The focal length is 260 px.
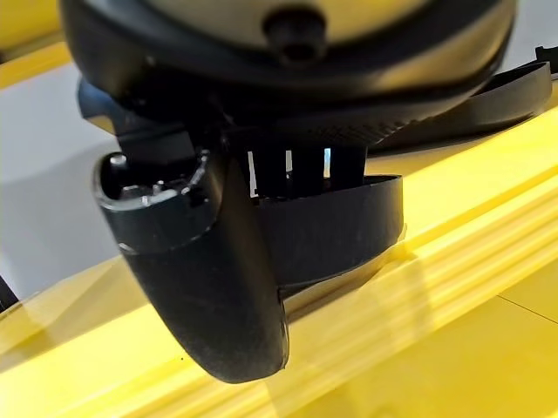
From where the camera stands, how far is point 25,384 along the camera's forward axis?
151 millimetres

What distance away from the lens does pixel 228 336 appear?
0.070 meters

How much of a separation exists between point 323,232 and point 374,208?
19 millimetres

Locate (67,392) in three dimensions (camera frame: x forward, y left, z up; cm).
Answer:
(12.7, 10.4, -8.6)

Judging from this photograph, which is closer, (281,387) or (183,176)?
(183,176)

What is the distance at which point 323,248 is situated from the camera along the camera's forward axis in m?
0.080

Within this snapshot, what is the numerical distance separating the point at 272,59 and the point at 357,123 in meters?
0.024

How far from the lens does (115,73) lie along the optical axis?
0.169 feet

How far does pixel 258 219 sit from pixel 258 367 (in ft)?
0.146

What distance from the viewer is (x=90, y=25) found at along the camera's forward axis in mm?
45

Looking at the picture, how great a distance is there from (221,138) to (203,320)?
45 mm

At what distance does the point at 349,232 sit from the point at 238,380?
57mm

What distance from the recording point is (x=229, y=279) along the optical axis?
0.062m

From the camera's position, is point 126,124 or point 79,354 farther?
point 79,354

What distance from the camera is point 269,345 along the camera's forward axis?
0.248 ft

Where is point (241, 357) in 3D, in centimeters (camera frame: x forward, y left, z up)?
(7.4, 1.1, -3.9)

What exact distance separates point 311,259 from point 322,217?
0.013 metres

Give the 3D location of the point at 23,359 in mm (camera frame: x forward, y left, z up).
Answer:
(186, 184, -102)

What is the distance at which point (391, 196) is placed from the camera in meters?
0.088

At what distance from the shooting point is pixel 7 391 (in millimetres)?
152

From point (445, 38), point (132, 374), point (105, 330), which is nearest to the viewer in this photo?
point (445, 38)

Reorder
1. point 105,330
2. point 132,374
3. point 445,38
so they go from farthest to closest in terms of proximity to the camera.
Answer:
point 105,330, point 132,374, point 445,38
